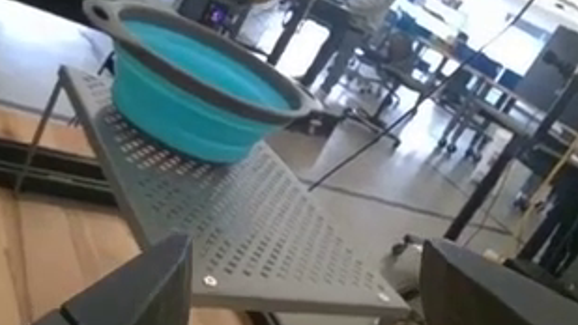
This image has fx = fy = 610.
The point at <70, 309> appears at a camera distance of 2.9 inches.
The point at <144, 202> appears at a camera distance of 16.7 inches.
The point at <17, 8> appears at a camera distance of 36.9 inches.
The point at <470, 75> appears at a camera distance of 186.0 inches.
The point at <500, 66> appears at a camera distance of 182.8 inches.
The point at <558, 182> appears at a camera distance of 115.1 inches.
